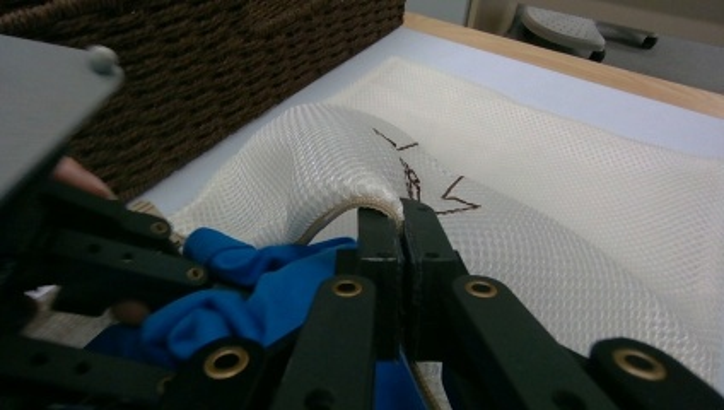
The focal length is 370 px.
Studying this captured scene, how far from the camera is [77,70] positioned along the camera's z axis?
0.085 m

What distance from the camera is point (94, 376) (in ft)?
0.333

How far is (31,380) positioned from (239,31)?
0.784ft

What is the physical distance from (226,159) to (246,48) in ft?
0.275

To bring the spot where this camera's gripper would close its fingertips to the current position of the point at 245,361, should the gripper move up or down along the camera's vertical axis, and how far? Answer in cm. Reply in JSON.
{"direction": "down", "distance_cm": 1.7}

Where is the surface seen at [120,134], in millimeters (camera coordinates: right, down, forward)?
(-148, -43, 226)

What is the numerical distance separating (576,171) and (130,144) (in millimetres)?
302

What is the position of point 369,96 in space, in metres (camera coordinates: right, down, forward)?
(0.007, -0.097, 0.332)

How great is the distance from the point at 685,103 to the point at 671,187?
15.1 centimetres

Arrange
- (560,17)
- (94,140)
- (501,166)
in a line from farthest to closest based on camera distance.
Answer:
(560,17)
(501,166)
(94,140)

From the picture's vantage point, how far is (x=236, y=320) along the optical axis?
9.6 centimetres

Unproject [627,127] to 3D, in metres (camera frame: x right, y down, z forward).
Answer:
(0.219, -0.064, 0.303)

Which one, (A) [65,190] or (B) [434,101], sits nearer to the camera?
(A) [65,190]

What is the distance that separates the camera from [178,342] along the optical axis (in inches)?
4.61

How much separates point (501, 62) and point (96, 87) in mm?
378

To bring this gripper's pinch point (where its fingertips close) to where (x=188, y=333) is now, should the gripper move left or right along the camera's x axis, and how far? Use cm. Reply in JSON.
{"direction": "left", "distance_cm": 6.4}

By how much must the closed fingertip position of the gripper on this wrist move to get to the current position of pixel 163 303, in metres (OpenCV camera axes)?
(-0.082, 0.030, 0.023)

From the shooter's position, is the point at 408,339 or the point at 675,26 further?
the point at 675,26

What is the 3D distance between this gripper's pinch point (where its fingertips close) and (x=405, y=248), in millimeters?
22

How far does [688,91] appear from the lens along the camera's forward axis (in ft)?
1.182

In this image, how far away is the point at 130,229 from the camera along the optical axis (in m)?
0.135

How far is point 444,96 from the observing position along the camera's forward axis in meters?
0.328

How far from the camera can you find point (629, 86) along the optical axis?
1.196 ft

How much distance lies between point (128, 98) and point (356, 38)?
0.229 m

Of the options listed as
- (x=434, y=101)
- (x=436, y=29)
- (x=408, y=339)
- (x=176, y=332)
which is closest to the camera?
(x=408, y=339)

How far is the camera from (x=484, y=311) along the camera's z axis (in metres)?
0.063
